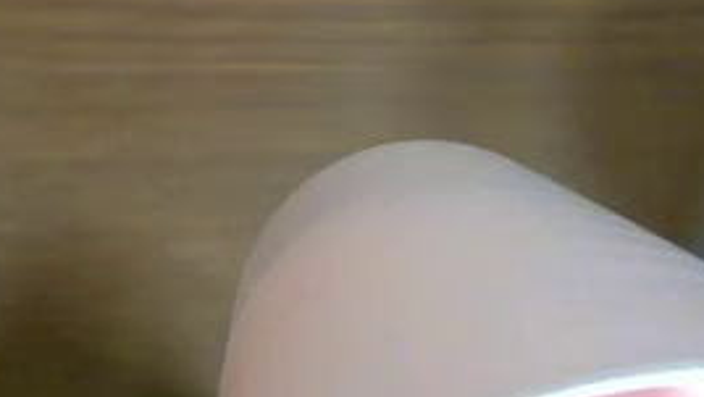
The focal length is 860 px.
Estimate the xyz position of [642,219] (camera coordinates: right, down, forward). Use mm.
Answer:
(88, 6, 281)

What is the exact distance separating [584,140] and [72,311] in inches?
6.34

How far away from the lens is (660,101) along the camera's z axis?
0.270 m

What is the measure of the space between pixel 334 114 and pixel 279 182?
0.025m

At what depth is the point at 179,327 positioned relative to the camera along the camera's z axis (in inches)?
10.03

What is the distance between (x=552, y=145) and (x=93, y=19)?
0.457ft

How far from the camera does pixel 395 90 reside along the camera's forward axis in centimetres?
24.9

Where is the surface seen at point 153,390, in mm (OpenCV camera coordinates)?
(-62, 59, 259)

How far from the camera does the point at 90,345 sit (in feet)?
0.819

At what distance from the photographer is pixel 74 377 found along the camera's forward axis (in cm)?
25.1

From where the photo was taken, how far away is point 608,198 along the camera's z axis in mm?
276

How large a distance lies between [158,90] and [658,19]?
14.6cm

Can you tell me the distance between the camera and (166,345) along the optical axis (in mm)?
256

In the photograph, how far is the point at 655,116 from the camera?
272mm

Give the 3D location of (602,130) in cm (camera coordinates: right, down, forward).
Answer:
(7.3, -2.1, 26.9)

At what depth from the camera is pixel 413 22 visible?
24.4 cm

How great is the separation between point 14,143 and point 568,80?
16.1 centimetres

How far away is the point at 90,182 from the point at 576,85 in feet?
0.473
